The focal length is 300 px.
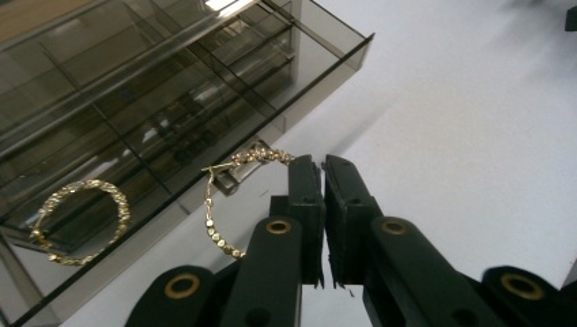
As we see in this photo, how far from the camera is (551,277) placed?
0.22 m

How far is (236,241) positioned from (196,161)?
76 mm

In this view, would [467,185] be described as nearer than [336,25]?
No

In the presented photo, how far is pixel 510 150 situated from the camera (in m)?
0.26

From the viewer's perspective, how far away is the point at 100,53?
25.3 centimetres

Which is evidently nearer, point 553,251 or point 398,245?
point 398,245

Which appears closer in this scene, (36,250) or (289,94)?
(36,250)

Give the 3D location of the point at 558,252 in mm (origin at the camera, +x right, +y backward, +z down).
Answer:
(206, -224, 68)

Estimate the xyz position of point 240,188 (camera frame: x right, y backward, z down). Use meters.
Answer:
(-0.039, -0.238, 0.020)

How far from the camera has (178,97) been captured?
0.631 ft

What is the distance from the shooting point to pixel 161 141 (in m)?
0.20

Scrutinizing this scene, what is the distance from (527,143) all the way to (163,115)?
308 mm

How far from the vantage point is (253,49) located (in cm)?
21.3

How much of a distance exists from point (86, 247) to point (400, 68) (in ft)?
1.04

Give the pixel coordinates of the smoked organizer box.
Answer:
[170,102]

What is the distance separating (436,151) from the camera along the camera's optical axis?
259 mm

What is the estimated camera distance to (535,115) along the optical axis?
28.1 cm

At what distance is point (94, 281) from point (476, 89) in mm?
342
